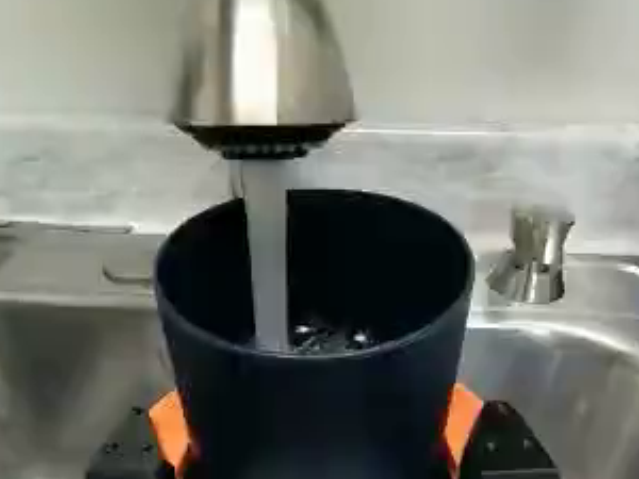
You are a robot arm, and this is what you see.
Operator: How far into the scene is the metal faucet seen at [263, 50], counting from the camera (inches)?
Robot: 5.1 inches
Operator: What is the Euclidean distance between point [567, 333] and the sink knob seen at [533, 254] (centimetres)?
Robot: 6.1 centimetres
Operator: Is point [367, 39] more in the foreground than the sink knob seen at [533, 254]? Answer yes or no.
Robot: no
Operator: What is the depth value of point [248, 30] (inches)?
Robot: 5.2 inches
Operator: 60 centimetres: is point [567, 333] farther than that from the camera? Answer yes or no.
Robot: no
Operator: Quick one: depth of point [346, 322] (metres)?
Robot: 0.151 metres
